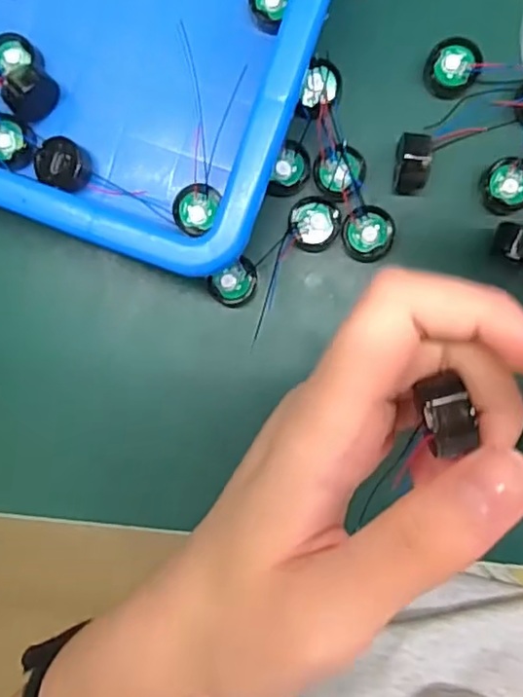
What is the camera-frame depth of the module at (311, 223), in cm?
26.3
